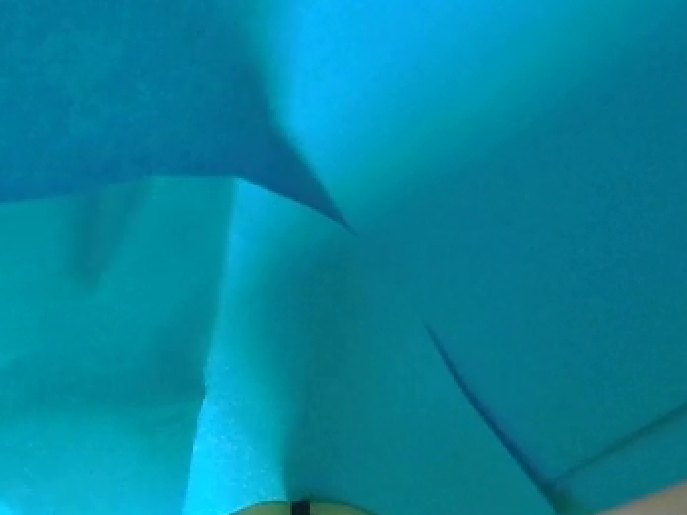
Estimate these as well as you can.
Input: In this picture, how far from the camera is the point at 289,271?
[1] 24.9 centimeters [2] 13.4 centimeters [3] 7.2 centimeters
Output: 3
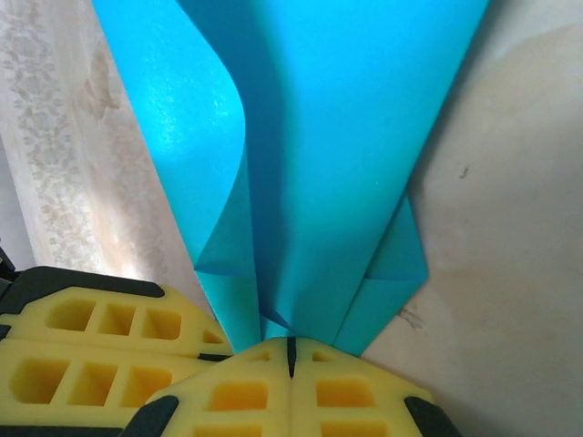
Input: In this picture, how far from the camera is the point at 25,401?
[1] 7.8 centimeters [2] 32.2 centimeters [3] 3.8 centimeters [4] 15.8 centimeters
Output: 1
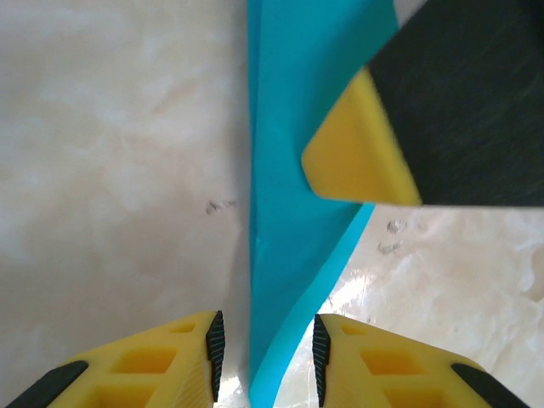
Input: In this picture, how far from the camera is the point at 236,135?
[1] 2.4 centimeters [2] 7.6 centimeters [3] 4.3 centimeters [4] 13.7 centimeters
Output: 4
